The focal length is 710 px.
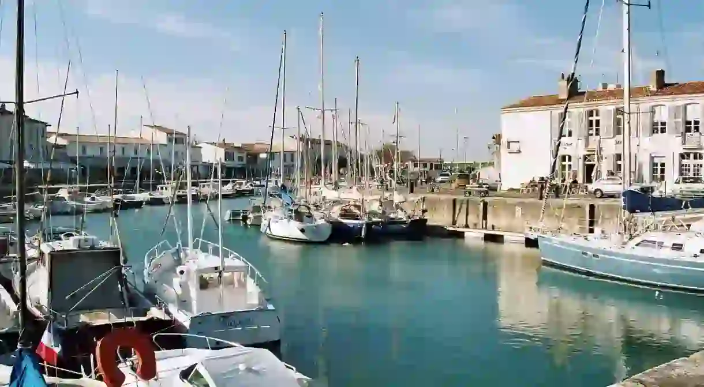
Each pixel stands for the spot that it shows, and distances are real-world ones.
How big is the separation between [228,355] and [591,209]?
30.6m

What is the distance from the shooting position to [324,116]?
49875 mm

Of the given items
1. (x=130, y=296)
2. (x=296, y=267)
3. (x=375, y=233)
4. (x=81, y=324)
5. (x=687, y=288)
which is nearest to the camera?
(x=81, y=324)

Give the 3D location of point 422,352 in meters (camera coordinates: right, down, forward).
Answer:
(1.89, 4.24, 18.98)

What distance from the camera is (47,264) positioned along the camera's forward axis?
58.0ft

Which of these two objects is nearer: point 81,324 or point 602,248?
point 81,324

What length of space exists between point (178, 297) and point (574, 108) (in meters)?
35.7

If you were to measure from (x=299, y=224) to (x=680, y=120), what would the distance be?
77.2ft

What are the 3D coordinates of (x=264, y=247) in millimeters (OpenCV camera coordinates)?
(-5029, 3120, 40844)

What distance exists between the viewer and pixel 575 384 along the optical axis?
1642 cm

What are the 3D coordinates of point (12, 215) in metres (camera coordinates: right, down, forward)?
(-22.27, 1.48, 46.56)

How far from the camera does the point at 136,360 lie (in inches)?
487

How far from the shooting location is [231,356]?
488 inches

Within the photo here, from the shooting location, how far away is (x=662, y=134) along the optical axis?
4325 cm

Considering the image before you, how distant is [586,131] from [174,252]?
31471 mm

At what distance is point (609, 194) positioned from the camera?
4169 centimetres

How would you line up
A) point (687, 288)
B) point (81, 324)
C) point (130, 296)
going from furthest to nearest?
1. point (687, 288)
2. point (130, 296)
3. point (81, 324)

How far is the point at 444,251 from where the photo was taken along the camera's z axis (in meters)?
39.4

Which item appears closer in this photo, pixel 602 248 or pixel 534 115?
pixel 602 248

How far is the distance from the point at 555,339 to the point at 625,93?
48.4ft

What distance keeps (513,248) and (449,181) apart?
33.9 meters

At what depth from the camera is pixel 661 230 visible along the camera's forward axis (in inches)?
1147
